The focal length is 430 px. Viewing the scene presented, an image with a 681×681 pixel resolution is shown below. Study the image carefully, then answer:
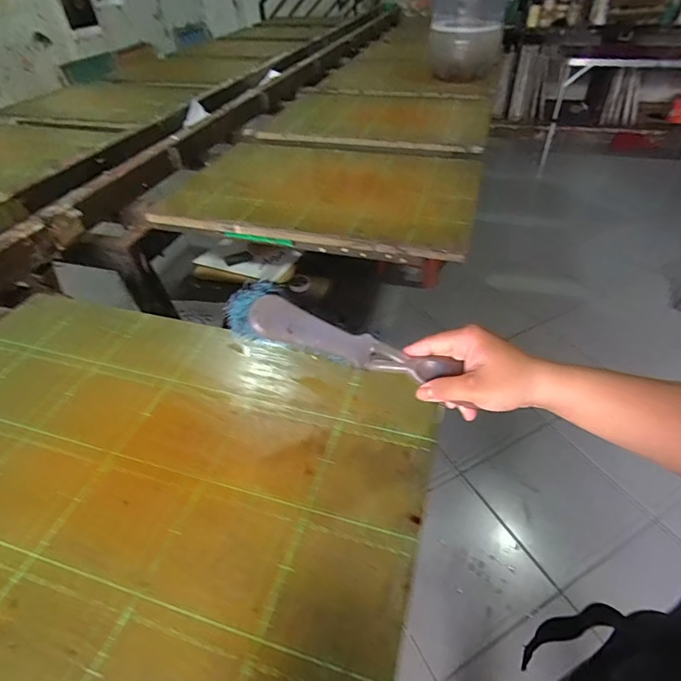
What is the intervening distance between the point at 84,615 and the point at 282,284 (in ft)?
4.923

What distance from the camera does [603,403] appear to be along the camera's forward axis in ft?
1.122

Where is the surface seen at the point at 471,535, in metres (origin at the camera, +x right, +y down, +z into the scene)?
(0.380, 0.568, 1.258)

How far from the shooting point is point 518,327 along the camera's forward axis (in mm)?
2064

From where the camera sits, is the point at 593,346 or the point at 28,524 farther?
the point at 593,346

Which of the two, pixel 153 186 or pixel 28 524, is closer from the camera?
pixel 28 524

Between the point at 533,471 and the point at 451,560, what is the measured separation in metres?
0.386

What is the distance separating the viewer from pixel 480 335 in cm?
36.5

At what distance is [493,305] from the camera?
2067 millimetres

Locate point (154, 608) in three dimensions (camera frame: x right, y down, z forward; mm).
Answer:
(-140, 203, 327)

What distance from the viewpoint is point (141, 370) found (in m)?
0.512

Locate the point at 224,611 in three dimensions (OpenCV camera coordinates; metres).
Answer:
(-0.087, 0.203, 0.324)

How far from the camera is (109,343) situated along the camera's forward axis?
54.3 cm

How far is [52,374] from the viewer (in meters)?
0.509

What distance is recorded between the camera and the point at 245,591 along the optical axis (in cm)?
33.4

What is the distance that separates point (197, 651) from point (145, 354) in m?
0.333

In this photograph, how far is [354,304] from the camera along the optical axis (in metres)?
2.054

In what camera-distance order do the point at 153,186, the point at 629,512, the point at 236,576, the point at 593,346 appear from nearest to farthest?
the point at 236,576
the point at 153,186
the point at 629,512
the point at 593,346

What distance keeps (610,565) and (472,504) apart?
38.0cm

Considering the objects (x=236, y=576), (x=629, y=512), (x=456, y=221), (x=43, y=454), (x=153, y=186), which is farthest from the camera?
(x=629, y=512)

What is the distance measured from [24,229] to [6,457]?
431mm

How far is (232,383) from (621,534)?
1.266 meters
